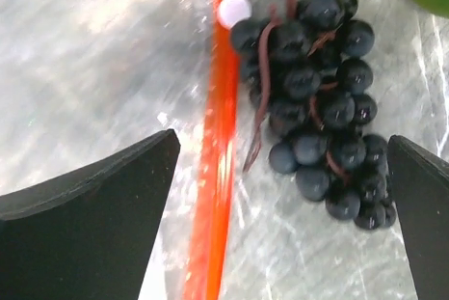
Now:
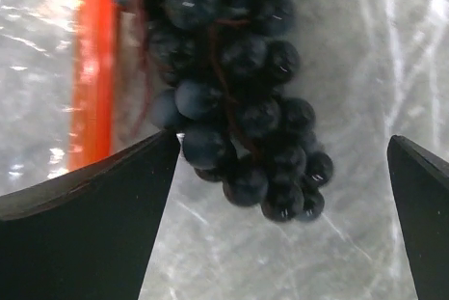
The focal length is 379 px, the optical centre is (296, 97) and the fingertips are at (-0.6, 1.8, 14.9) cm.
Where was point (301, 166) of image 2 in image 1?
[383, 187]
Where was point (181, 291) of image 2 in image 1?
[275, 286]
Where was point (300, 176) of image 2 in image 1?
[383, 194]
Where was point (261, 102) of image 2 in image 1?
[350, 141]
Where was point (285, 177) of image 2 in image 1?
[370, 196]
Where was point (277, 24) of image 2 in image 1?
[358, 85]
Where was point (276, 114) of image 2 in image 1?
[362, 149]
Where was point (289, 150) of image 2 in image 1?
[372, 176]
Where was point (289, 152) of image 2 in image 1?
[373, 177]
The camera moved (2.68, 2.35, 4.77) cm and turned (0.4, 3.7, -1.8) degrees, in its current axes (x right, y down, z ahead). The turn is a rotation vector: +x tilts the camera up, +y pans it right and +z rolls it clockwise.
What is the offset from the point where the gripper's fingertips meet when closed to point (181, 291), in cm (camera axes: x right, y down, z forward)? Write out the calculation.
Match in image 1: (275, 286)
Lens distortion: small
Without the rotation = (275, 286) rotated by (-0.4, -3.7, 1.8) degrees = (244, 289)
Disparity in x = 244 - 181 = 63 px
Pixels from centre = 244 - 296 = -52 px
Depth = (focal length * move right - pixels from centre * move ahead) / disparity = (379 * 2.68 - (-52) * 4.77) / 63 = (1015.72 - (-248.04)) / 63 = 1263.76 / 63 = 20.1 cm
Right of the camera ~ -6.2 cm
Down from the camera ~ 10.4 cm
Offset = (right, down, depth) - fingertips = (-6.2, 10.4, 20.1) - (-0.6, 1.8, 14.9) = (-5.6, 8.6, 5.2) cm
Between the fingers? no
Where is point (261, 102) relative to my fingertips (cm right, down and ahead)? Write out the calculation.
Match in image 1: (350, 141)
Lens distortion: small
Without the rotation = (350, 141) rotated by (-0.4, -3.7, 1.8) degrees = (324, 145)
Disparity in x = 324 - 261 = 63 px
Pixels from centre = 324 - 296 = 28 px
Depth = (focal length * move right - pixels from centre * move ahead) / disparity = (379 * 2.68 - 28 * 4.77) / 63 = (1015.72 - 133.56) / 63 = 882.16 / 63 = 14.0 cm
Right of the camera = (x - centre x) * depth / focal length = (261 - 296) * 14.0 / 379 = -1.3 cm
Down from the camera = (y - centre y) * depth / focal length = (102 - 97) * 14.0 / 379 = 0.2 cm
Offset = (right, down, depth) - fingertips = (-1.3, 0.2, 14.0) - (-0.6, 1.8, 14.9) = (-0.7, -1.6, -0.9) cm
Between the fingers? maybe
